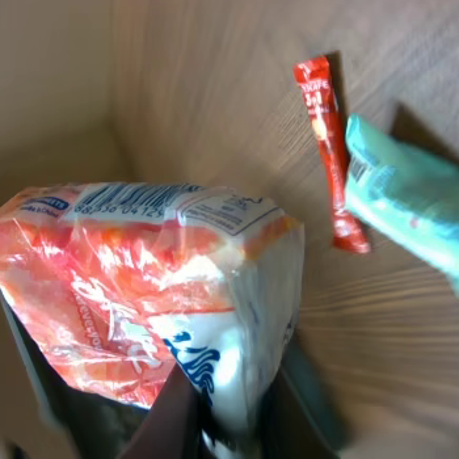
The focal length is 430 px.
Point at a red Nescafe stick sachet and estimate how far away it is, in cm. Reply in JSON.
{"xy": [312, 79], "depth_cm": 31.1}
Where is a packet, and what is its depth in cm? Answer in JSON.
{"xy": [453, 215], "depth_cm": 22.0}
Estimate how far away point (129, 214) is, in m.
0.08
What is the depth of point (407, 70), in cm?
25.4
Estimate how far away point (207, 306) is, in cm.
6.7
